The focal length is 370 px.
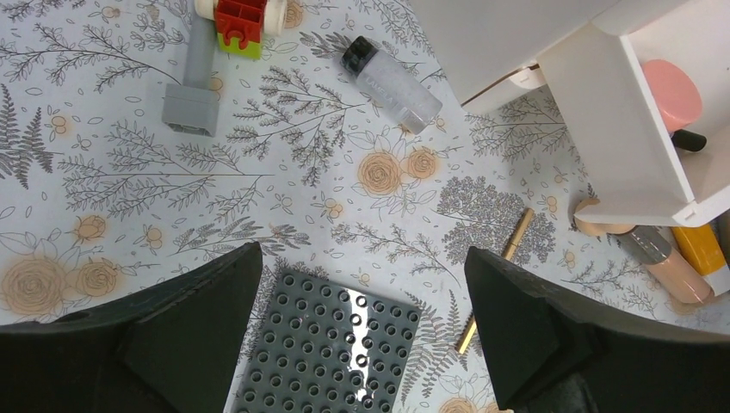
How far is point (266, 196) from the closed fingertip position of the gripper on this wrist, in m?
0.183

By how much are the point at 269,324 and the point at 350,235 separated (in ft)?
0.325

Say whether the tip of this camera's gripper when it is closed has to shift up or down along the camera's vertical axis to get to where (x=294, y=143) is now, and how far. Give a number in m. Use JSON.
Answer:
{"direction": "up", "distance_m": 0.076}

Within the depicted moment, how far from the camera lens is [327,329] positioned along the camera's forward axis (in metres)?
0.309

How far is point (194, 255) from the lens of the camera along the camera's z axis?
11.68 inches

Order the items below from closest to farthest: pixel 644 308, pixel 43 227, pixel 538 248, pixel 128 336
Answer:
1. pixel 128 336
2. pixel 43 227
3. pixel 538 248
4. pixel 644 308

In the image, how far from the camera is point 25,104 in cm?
27.4

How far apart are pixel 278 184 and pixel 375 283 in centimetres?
12.0

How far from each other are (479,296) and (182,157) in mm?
260

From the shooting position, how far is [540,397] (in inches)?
3.47

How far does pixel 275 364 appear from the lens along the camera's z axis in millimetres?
300

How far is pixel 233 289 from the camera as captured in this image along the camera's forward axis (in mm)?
123

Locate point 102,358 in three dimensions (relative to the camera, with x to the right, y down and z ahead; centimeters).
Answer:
(-4.5, 2.5, 6.2)

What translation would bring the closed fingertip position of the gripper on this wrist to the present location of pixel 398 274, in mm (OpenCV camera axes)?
(30, 38, 183)

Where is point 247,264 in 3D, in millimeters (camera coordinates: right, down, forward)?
(-44, 20, 137)

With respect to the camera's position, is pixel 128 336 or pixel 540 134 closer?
pixel 128 336

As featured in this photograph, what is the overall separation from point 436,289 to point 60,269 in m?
0.303

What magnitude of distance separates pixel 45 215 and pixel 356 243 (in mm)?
239

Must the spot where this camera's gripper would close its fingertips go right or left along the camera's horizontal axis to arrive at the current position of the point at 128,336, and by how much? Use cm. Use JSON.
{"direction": "left", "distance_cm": 4.3}

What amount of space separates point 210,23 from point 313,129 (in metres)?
0.111

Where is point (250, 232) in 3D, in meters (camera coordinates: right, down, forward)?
(-0.097, 0.018, 0.306)

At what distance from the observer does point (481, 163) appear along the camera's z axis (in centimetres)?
35.3

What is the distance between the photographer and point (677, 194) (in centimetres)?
22.3

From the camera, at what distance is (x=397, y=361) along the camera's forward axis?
323mm

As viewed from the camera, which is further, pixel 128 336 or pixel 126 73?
pixel 126 73

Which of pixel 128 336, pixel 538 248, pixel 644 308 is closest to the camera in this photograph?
pixel 128 336

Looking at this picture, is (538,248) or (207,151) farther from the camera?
(538,248)
